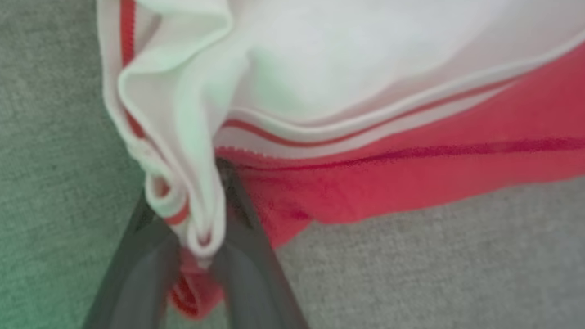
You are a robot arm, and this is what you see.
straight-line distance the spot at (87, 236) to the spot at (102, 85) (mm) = 32
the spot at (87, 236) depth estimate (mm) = 81
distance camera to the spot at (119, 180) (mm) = 81
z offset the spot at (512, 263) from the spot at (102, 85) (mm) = 37
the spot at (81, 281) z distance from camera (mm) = 82
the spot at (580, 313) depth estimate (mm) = 123
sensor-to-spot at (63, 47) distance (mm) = 73
